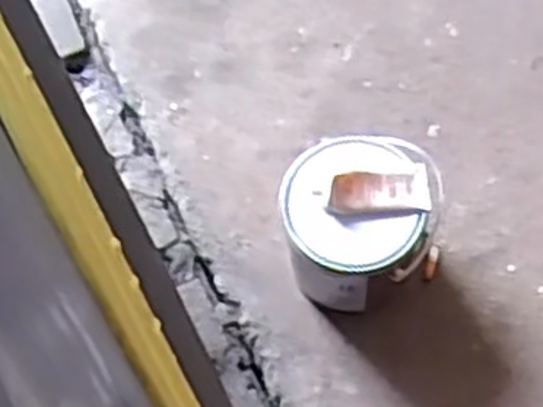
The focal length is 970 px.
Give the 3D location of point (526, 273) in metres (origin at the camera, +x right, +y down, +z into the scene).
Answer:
(0.308, 0.085, 1.151)

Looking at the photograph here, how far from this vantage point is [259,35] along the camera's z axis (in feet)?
4.334

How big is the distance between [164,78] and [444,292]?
0.467 meters

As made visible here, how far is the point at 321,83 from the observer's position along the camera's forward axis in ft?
4.195

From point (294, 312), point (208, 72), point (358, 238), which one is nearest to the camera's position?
point (358, 238)

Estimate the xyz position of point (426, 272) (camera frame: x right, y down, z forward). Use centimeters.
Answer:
(18.7, 8.3, 115.6)

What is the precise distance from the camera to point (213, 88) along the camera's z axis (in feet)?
4.224

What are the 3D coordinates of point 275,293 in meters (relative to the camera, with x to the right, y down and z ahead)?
(0.005, 0.109, 1.168)

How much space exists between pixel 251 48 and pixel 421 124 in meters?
0.255

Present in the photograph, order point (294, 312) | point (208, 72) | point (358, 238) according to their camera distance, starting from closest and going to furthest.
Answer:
point (358, 238)
point (294, 312)
point (208, 72)

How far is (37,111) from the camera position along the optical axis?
28.7 centimetres

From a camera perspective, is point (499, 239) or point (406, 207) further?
point (499, 239)

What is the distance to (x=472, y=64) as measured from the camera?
1.274m

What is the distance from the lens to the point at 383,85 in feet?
4.185

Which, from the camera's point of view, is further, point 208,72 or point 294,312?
point 208,72

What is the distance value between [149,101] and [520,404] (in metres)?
0.611

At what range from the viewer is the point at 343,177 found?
1008 mm

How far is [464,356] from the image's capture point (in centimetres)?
112.1

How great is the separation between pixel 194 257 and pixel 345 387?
0.258 metres

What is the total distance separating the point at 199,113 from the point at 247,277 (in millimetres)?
237

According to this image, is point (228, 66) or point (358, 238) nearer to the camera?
point (358, 238)

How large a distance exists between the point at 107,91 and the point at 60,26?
0.127 metres

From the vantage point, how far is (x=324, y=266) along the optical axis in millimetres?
1010
